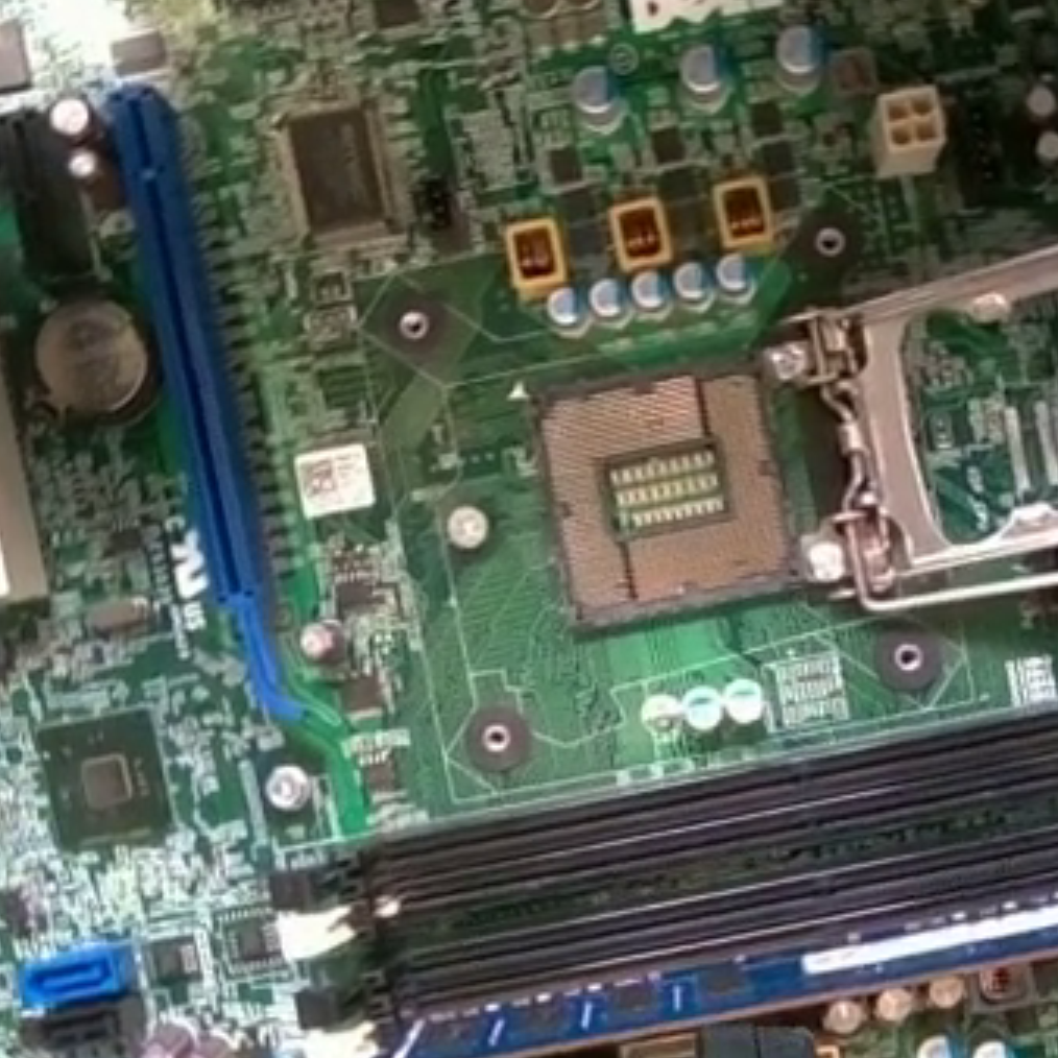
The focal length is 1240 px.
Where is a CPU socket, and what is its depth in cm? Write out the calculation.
Location: (665, 496)
Opposite edges: (647, 383), (686, 608)
Span in the image = √((686 - 647)² + (608 - 383)²) = 228 px
Real span ≈ 4.0 cm
Distance = focal length · real span / span in the image = 1240 · 4.0 / 228 = 21.8 cm
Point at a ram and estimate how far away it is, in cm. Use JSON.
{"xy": [759, 981], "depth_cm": 20.3}
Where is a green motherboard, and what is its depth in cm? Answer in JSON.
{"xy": [449, 590], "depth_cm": 22.2}
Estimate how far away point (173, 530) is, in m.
0.22
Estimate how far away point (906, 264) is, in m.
0.22
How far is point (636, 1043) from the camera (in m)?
0.22
